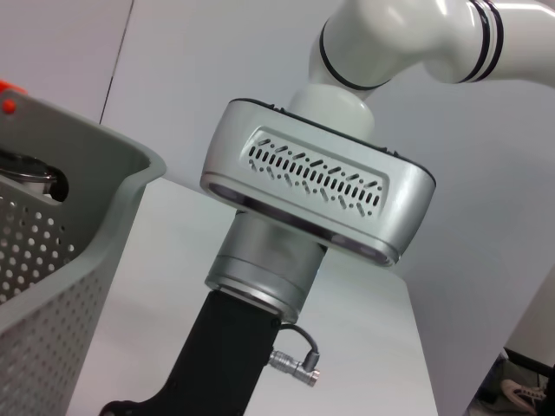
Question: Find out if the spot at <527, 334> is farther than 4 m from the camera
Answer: No

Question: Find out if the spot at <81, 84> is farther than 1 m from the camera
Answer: No

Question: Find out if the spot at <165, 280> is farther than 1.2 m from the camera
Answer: No

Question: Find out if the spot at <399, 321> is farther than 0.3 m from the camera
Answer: Yes

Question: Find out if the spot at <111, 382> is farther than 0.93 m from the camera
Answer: No

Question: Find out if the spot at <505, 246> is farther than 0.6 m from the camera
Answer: Yes

